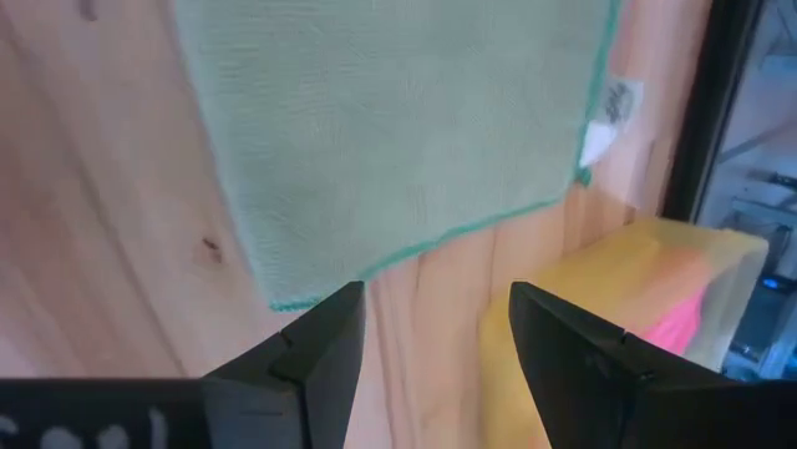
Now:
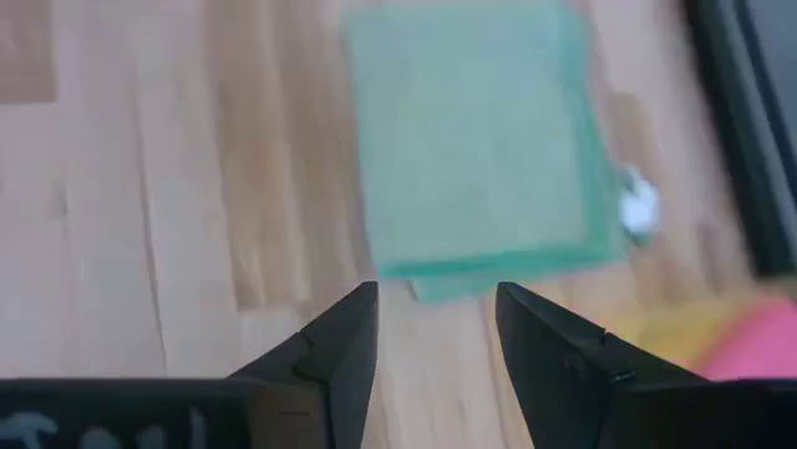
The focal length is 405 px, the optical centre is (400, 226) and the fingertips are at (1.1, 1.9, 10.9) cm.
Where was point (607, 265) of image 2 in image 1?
[542, 209]
